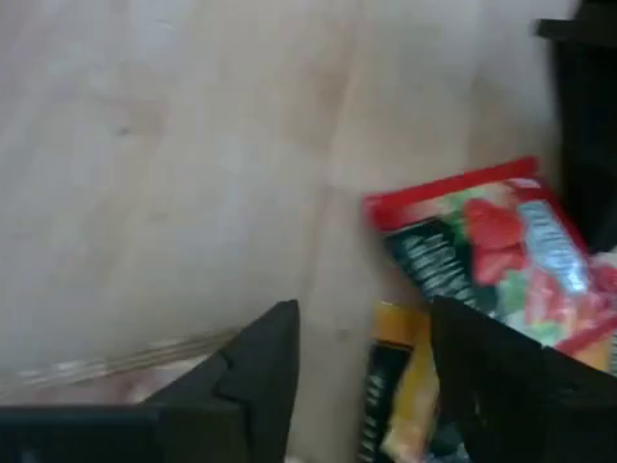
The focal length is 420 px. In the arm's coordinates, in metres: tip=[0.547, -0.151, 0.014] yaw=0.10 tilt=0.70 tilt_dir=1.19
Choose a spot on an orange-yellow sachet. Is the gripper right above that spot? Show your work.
Orange-yellow sachet: at (396, 387)
Going straight down, the gripper lands at: (348, 311)
Offset right in the image ≈ 0.012 m
Offset up in the image ≈ -0.020 m
Image right, in the arm's axes = (cos(yaw), sin(yaw)) = (cos(0.10), sin(0.10)) = (0.995, 0.100)
Image up, in the arm's axes = (-sin(yaw), cos(yaw)) = (-0.100, 0.995)
Move = offset right · image right + offset up · image up = 0.012 · (0.995, 0.100) + (-0.020) · (-0.100, 0.995) = (0.014, -0.019) m
Target = tip + move = (0.547, -0.151) + (0.014, -0.019) = (0.561, -0.170) m
Distance to move = √(0.014² + (-0.019)²) = 0.024 m
Lined up (within 0.02 m)? 0.024 ≥ 0.02, so no
